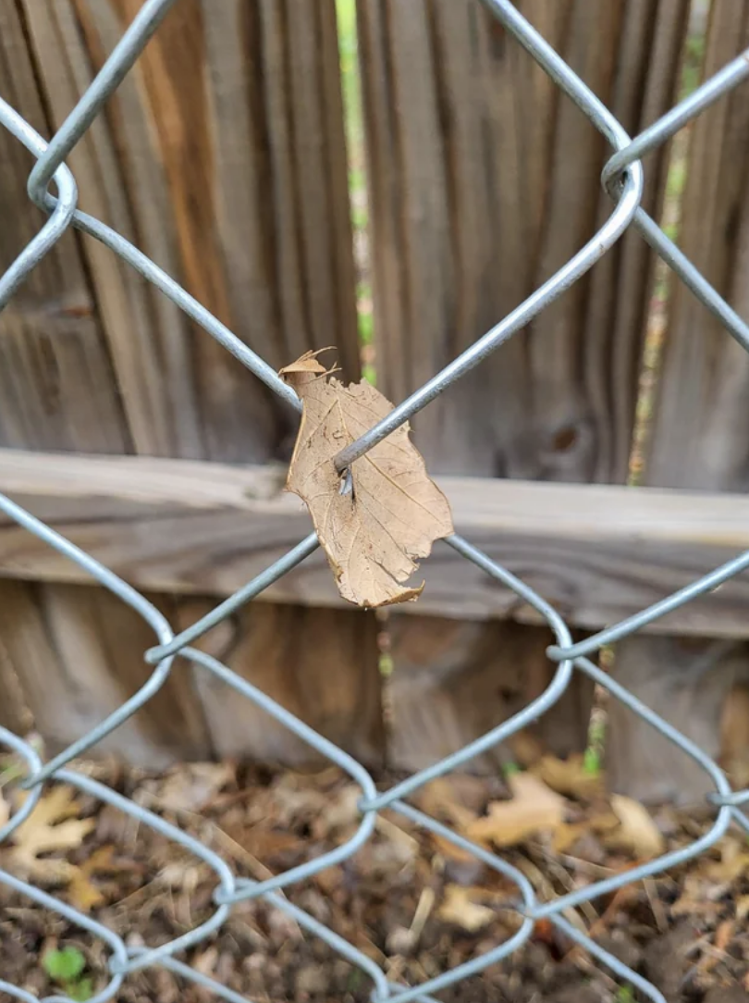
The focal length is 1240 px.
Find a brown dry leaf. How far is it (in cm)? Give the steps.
Position in the image: (375, 496)
Edges: (311, 353), (405, 600)
Size in pixels = sqrt((405 - 311)**2 + (600 - 353)**2) = 264 px
Real size ~ 4.9 cm
Depth = focal length * real size / size in pixels = 1240 * 4.9 / 264 = 23.0 cm
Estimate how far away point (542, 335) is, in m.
0.346
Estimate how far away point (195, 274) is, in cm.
34.9
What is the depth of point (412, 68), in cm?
31.2
